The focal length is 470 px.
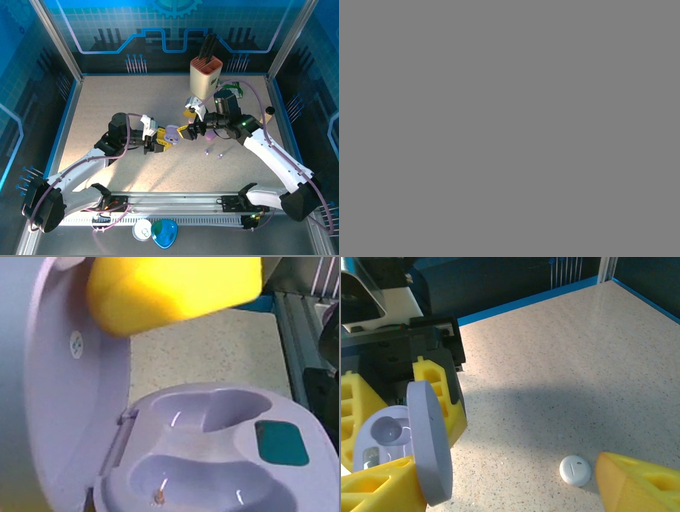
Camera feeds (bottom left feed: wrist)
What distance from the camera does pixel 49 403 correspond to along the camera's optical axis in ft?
0.220

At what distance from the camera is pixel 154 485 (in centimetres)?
7.4

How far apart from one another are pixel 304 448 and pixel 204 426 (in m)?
0.024

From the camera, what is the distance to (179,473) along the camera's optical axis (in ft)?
0.245

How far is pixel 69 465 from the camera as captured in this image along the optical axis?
72mm

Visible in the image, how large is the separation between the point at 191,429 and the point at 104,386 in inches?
0.74

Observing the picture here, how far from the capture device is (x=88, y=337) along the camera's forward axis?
8.7 centimetres

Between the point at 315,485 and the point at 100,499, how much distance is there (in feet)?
0.102

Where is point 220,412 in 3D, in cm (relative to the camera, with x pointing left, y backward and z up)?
(-1.1, -9.7, -0.6)

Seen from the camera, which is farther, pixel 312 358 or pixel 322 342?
pixel 312 358

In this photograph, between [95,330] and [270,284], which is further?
[270,284]

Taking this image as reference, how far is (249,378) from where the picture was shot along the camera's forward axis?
555 millimetres

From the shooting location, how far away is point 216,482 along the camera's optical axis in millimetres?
74

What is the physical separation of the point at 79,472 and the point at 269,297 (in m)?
0.702

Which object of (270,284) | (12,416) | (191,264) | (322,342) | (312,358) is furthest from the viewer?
(270,284)

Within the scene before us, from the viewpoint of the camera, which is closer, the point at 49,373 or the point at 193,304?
the point at 49,373

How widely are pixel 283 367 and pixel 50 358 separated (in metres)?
0.535

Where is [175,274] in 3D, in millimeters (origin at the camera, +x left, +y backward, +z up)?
(-1, -86, 20)

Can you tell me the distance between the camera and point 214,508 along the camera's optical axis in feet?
0.235

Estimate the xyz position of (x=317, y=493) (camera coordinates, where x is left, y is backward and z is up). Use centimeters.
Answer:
(-2.1, -6.7, -1.5)

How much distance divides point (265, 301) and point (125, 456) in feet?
2.272

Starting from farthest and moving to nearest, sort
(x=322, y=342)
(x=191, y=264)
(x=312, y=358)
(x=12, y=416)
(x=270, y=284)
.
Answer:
(x=270, y=284)
(x=312, y=358)
(x=322, y=342)
(x=191, y=264)
(x=12, y=416)

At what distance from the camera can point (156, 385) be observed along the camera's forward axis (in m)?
0.531
